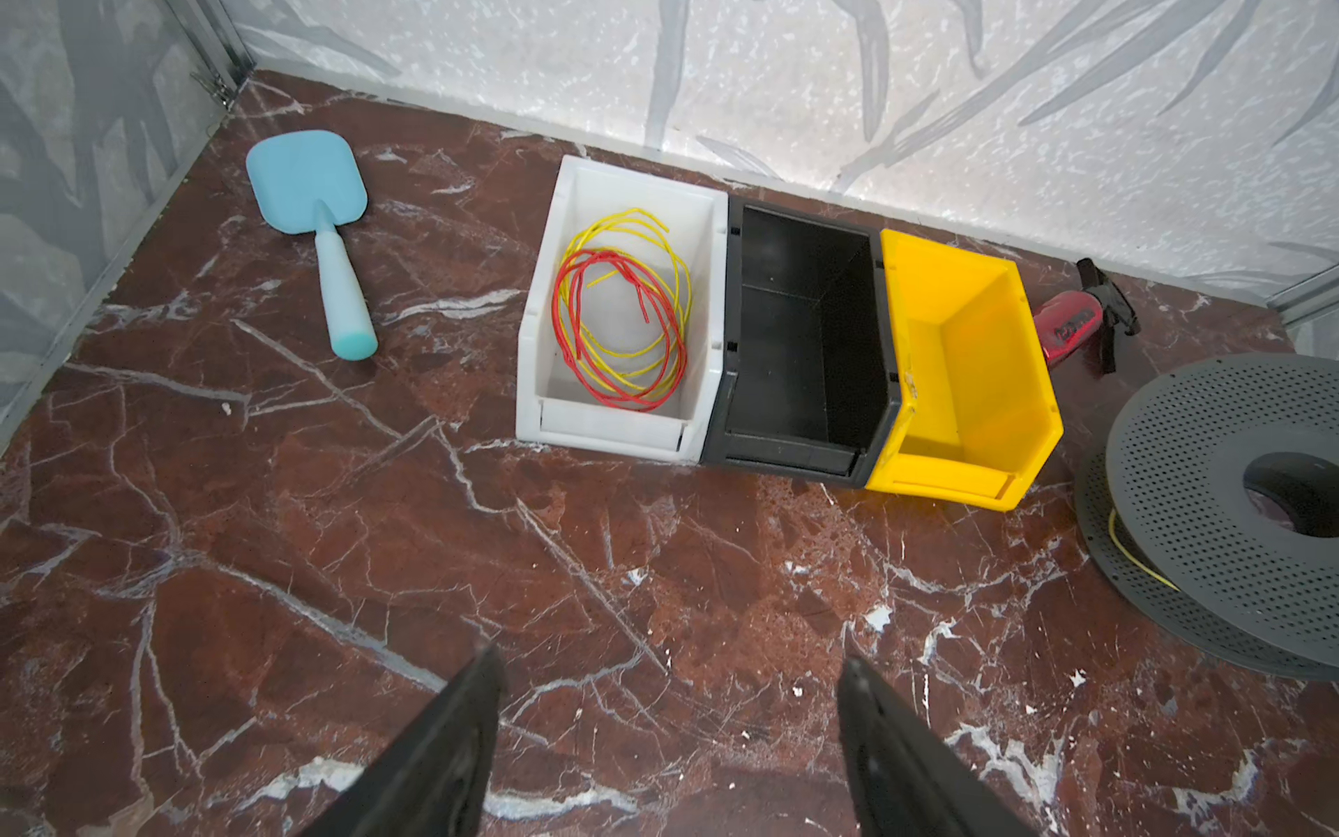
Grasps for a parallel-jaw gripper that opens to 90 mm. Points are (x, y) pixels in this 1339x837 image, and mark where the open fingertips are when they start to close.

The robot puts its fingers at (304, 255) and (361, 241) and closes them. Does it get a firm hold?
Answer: Yes

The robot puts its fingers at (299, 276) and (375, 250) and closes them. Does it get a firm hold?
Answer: Yes

